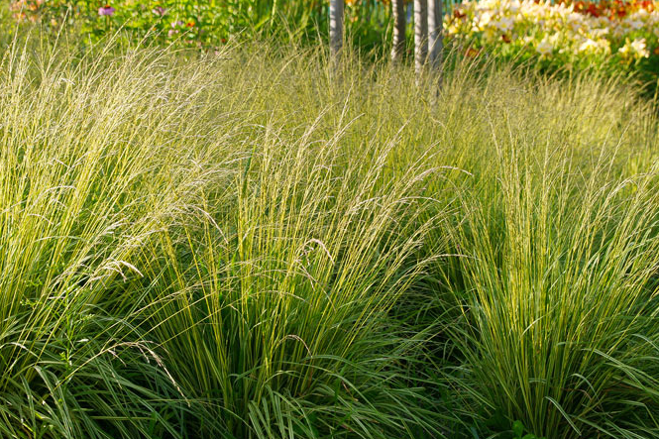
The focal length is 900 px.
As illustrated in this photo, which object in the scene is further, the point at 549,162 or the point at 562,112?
the point at 562,112

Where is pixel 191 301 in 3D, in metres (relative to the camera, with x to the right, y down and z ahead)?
(-0.43, 0.25, 2.77)

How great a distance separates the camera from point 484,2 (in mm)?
11272

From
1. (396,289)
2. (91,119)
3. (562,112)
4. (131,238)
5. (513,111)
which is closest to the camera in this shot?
(131,238)

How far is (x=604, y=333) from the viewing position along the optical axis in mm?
2843

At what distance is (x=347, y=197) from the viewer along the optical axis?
10.9 ft

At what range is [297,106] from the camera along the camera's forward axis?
4.22m

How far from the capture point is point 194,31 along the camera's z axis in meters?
7.42

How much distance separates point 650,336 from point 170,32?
5195 mm

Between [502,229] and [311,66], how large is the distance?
5.98 ft

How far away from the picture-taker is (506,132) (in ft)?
12.7

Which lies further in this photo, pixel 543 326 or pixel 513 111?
pixel 513 111

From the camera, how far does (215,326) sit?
104 inches

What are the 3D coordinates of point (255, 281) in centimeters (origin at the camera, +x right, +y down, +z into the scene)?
(-22, 19, 270)

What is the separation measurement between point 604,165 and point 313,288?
5.97ft

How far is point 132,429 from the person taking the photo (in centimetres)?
269

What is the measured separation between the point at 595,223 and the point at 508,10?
847 centimetres

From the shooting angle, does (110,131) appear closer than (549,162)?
Yes

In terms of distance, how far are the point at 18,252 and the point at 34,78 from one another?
2098 mm

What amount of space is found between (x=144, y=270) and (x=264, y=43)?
3807 millimetres

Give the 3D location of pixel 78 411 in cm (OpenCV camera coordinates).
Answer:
(-71, 54, 253)

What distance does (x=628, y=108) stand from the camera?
6.94 metres

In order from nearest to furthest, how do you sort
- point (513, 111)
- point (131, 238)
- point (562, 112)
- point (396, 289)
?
point (131, 238)
point (396, 289)
point (513, 111)
point (562, 112)
